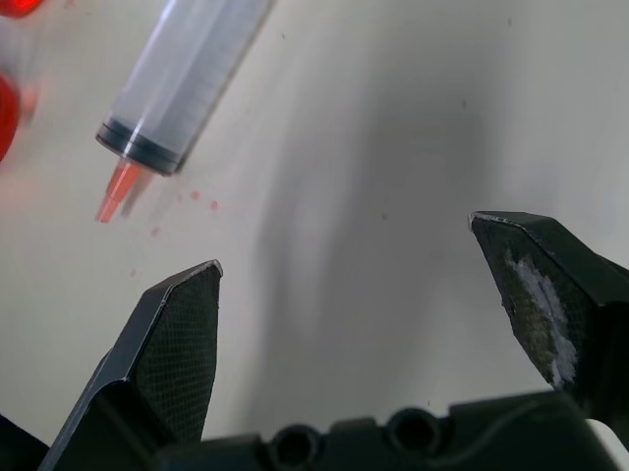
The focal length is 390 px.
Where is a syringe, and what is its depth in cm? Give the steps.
Position in the image: (200, 39)
Endpoints: (128, 79), (204, 120)
Apparent size = sqrt((204 - 128)**2 + (120 - 79)**2) = 86 px
Real size ~ 4.3 cm
Distance = focal length * real size / apparent size = 390 * 4.3 / 86 = 19.5 cm
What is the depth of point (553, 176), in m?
0.132
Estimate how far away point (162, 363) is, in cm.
6.8
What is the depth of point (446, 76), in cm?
15.2
